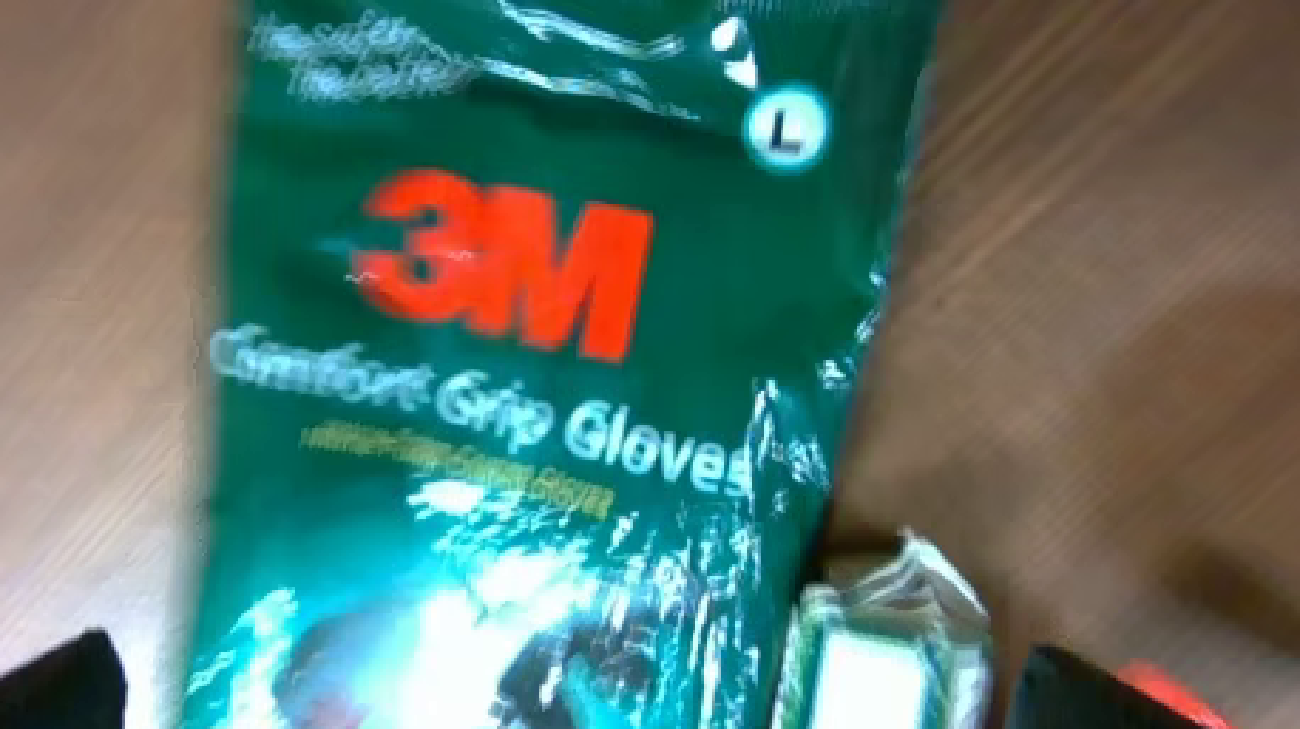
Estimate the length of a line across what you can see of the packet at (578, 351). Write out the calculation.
Actual size ≈ 13.6 cm
Edges: (217, 328), (854, 369)
Apparent size = √((854 − 217)² + (369 − 328)²) = 638 px
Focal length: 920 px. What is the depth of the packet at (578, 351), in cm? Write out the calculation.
Depth = focal length × actual size ÷ apparent size = 920 × 13.6 ÷ 638 = 19.6 cm
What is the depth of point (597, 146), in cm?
18.2
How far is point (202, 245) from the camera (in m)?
0.211
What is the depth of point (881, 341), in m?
0.183
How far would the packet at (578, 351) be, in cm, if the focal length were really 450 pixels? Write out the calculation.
Depth = focal length × actual size ÷ apparent size = 450 × 13.6 ÷ 638 = 9.6 cm
